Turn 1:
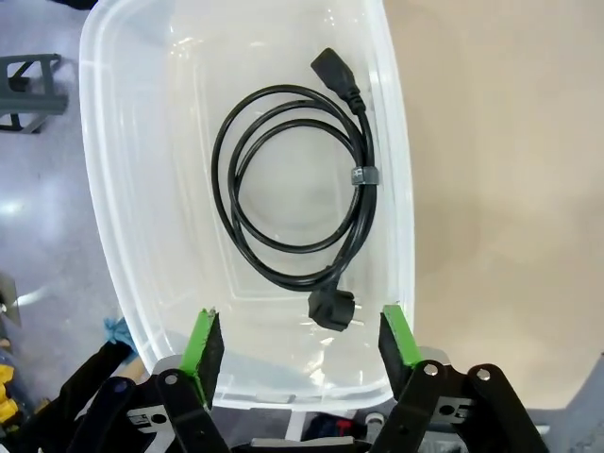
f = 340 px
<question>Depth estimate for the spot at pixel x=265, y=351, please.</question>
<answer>Its depth is about 13.0 inches.</answer>
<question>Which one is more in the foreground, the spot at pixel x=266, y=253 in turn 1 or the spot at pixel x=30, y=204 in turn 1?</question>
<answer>The spot at pixel x=266, y=253 in turn 1, it seems.</answer>
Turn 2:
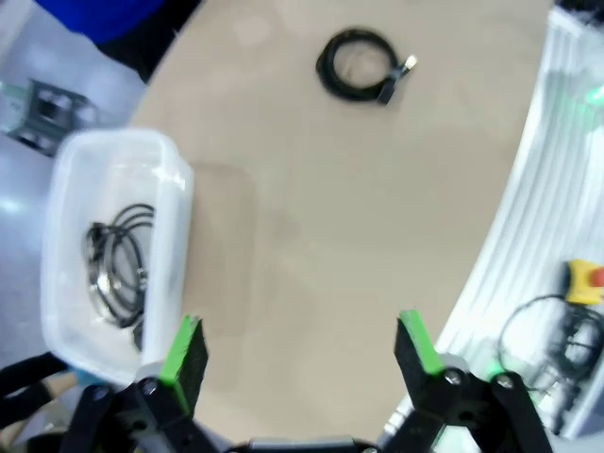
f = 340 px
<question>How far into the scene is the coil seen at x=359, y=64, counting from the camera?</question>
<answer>It's 18.6 inches away.</answer>
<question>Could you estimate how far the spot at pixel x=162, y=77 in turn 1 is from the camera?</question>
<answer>10.8 inches from the camera.</answer>
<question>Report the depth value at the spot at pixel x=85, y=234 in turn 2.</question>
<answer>19.1 inches.</answer>
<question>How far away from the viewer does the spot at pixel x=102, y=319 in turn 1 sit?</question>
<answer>That's 61.2 inches.</answer>
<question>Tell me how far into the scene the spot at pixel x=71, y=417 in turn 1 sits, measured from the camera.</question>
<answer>The camera is 36.0 inches from the spot at pixel x=71, y=417 in turn 1.</answer>
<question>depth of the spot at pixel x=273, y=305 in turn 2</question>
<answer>Depth: 18.6 inches.</answer>
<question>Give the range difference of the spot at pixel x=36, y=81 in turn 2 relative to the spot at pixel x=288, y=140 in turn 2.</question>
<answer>Around 29.4 inches deeper.</answer>
